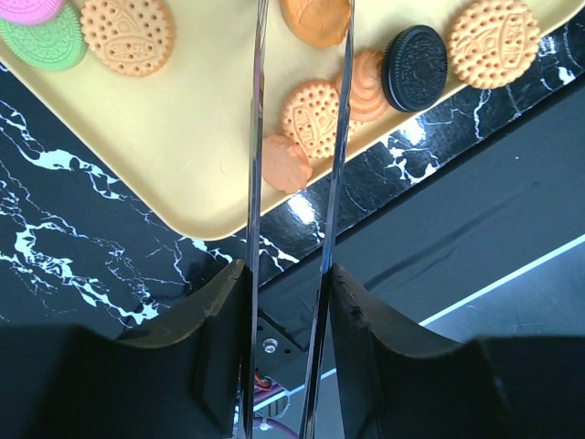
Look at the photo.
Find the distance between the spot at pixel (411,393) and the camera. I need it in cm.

5.3

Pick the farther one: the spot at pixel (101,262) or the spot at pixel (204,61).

spot at pixel (101,262)

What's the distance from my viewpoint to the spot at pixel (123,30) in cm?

19.4

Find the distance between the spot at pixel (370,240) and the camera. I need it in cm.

28.4

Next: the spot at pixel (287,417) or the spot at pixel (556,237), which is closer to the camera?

spot at pixel (556,237)

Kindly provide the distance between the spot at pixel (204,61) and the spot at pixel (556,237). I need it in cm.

30.1

